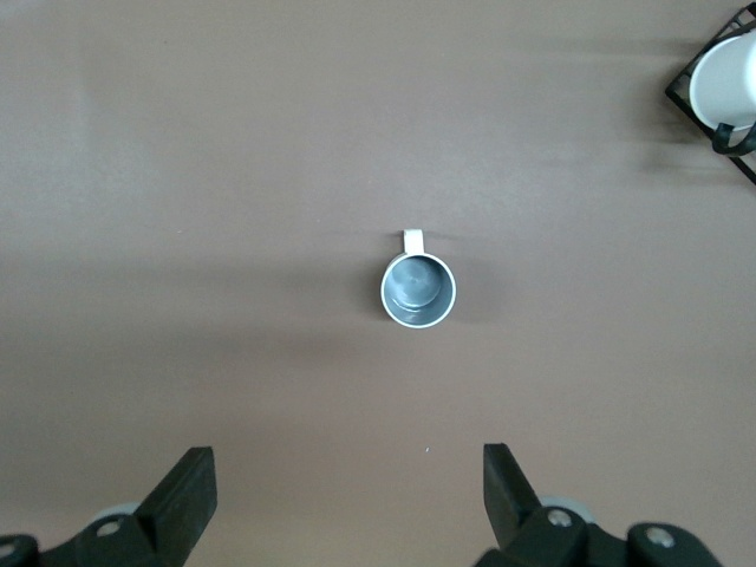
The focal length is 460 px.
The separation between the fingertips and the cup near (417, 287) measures 428mm.
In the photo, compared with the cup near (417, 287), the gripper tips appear lower.
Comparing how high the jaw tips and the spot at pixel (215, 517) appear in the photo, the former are higher.
